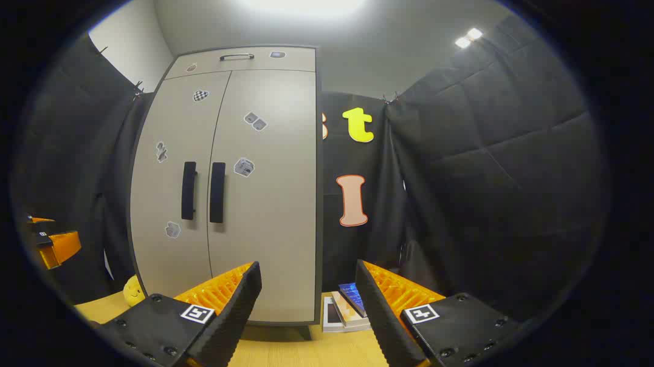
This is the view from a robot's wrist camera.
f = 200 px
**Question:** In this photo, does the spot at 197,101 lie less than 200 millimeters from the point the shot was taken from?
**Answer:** No

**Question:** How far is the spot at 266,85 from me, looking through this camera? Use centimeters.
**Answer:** Roughly 43.8 centimeters

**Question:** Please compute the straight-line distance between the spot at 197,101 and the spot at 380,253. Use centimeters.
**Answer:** Roughly 114.8 centimeters

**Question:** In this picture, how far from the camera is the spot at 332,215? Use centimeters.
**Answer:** Roughly 104.5 centimeters

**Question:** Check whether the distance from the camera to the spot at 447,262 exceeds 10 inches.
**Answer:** Yes

